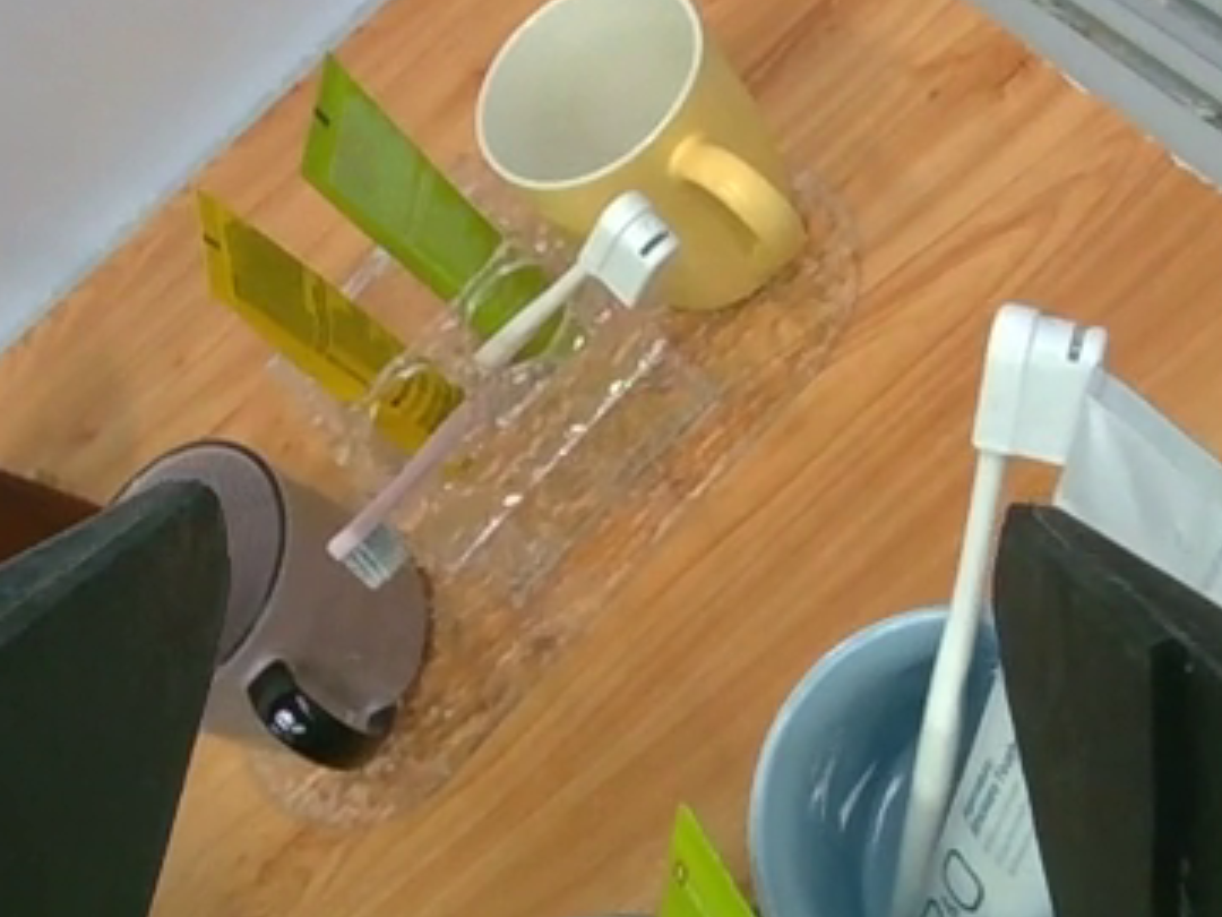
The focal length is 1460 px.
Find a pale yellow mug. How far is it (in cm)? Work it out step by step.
Pixel: (609, 106)
Endpoints: (541, 6), (731, 304)
Apparent span = sqrt((731 - 541)^2 + (304 - 6)^2) = 353 px
Physical span ≈ 11.9 cm
Depth = focal length * physical span / apparent span = 1460 * 11.9 / 353 = 49.2 cm
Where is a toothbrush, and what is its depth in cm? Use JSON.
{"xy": [1040, 351], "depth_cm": 27.0}
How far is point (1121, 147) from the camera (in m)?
0.480
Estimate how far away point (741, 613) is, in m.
0.466
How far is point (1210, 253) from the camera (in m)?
0.449
